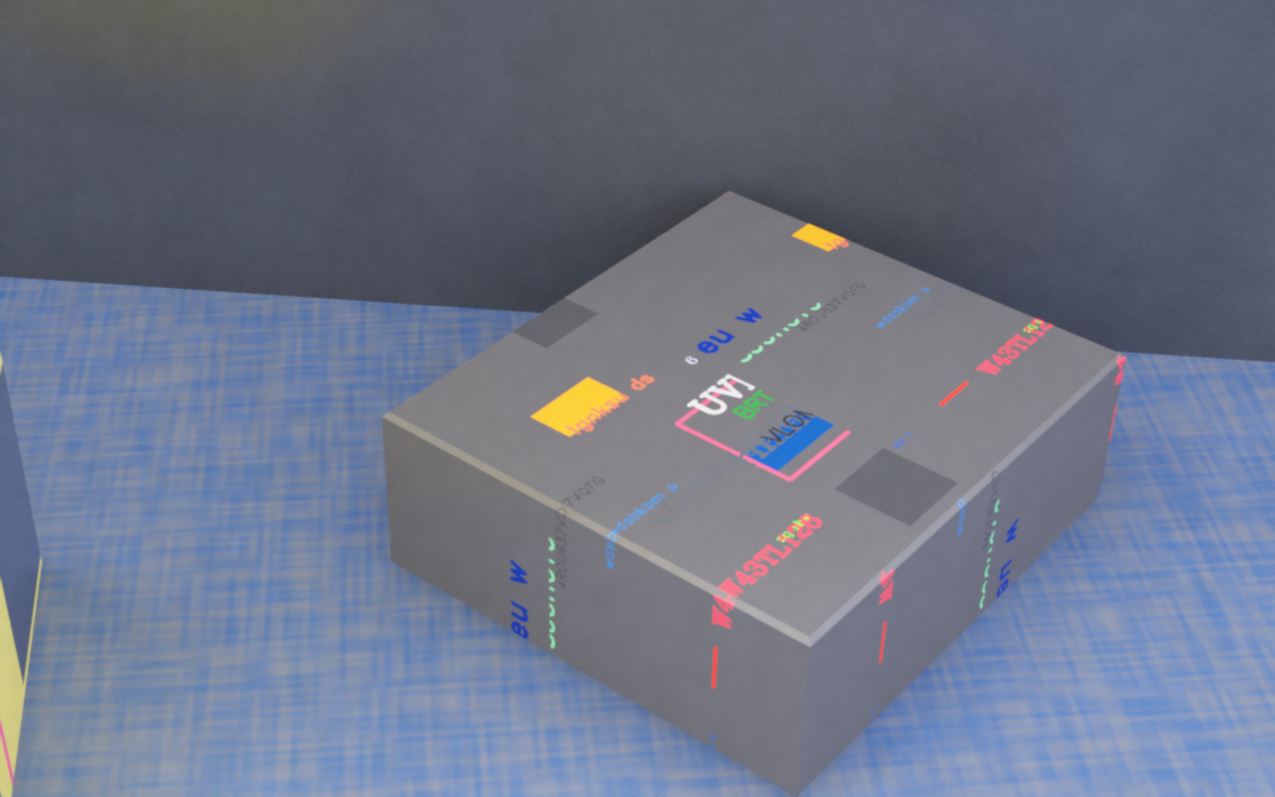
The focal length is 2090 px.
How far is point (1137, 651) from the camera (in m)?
0.313
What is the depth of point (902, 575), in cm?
28.6
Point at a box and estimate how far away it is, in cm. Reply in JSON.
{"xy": [751, 477], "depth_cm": 29.8}
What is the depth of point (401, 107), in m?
0.361
